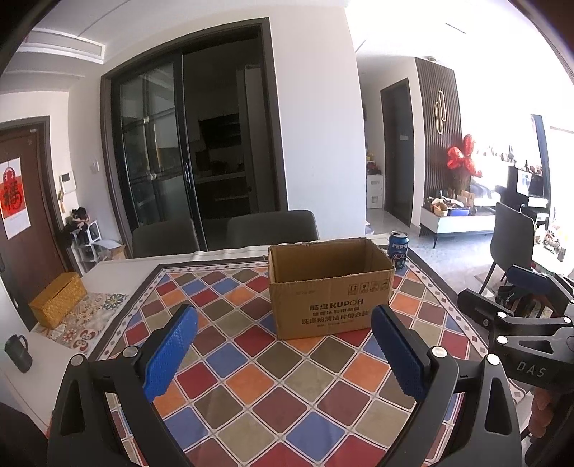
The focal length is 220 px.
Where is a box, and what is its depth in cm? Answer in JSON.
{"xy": [330, 287], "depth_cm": 36.6}
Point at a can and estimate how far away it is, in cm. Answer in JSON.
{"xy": [398, 250], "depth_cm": 58.1}
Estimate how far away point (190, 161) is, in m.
1.52
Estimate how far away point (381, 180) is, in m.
3.38
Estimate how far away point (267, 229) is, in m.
0.89
